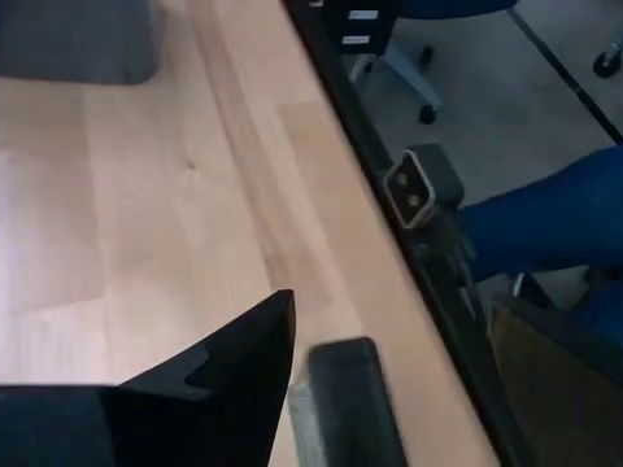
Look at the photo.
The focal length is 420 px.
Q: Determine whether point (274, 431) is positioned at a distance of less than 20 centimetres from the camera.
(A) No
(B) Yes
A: (B)
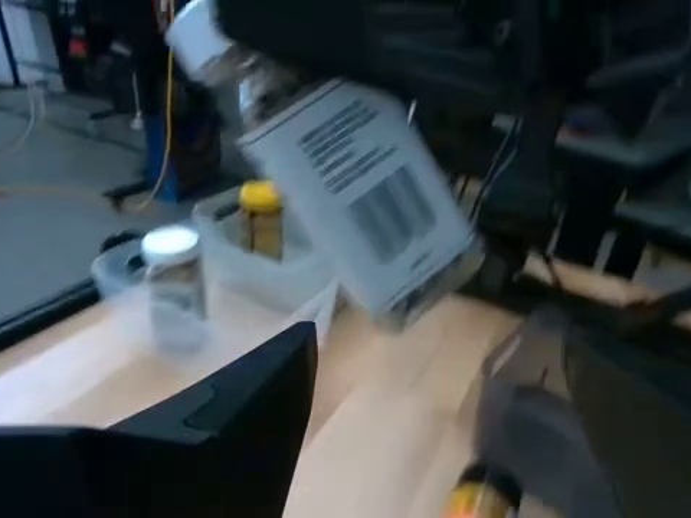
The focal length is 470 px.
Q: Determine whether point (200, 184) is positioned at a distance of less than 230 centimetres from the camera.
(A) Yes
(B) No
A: (B)
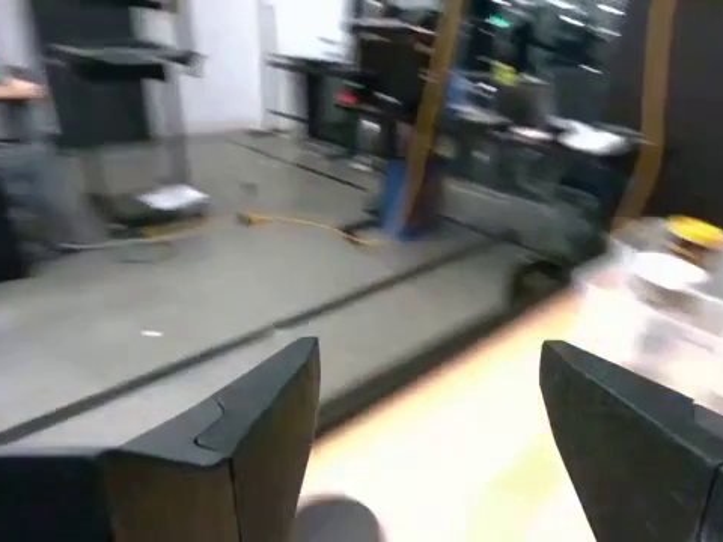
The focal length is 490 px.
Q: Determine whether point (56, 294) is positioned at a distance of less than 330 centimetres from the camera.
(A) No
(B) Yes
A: (B)
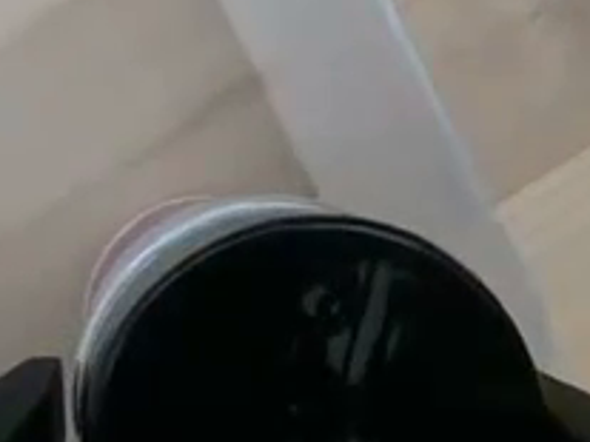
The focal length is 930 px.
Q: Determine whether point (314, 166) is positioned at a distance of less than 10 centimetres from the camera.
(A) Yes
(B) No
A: (B)
